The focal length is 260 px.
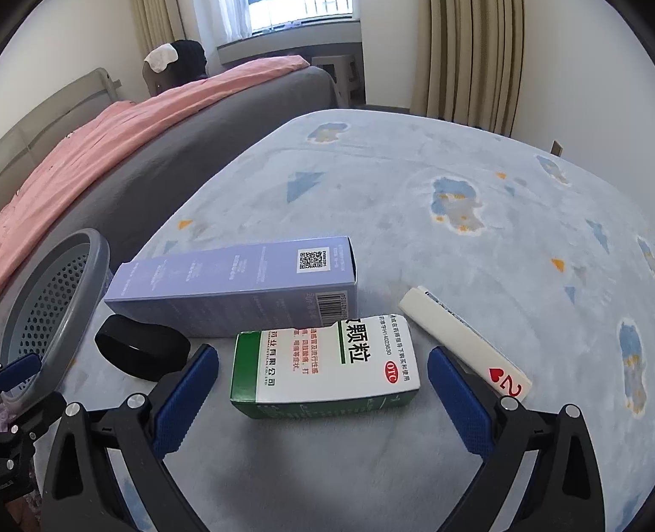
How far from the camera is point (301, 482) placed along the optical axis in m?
0.090

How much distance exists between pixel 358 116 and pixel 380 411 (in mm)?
416

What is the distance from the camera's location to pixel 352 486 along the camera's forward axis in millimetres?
87

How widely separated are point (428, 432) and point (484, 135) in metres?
0.415

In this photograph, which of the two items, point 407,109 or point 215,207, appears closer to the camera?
point 215,207

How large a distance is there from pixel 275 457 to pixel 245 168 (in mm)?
288

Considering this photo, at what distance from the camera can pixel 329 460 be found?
97mm

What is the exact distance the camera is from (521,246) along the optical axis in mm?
171

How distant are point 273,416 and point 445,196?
0.721 feet

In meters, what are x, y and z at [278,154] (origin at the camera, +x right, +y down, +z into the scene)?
(-0.060, -0.139, 0.299)

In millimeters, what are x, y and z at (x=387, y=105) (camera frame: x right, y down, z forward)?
(442, -1184, 1630)

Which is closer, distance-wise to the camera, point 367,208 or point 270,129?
point 367,208

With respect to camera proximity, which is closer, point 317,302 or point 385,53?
point 317,302

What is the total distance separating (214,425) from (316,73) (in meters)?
1.074

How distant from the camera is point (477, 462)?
0.084 m

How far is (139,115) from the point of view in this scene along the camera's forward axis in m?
0.428

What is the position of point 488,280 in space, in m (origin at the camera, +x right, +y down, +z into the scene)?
(0.110, 0.009, 0.154)

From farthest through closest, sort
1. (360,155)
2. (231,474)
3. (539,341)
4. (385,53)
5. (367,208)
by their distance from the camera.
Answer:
(385,53) > (360,155) > (367,208) > (539,341) > (231,474)

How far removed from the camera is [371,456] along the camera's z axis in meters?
0.096

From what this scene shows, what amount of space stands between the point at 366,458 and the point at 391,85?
1.997 m

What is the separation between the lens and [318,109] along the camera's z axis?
850mm

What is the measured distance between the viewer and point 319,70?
2.692 ft

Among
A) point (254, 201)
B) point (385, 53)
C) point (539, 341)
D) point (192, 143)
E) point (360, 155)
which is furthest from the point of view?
point (385, 53)
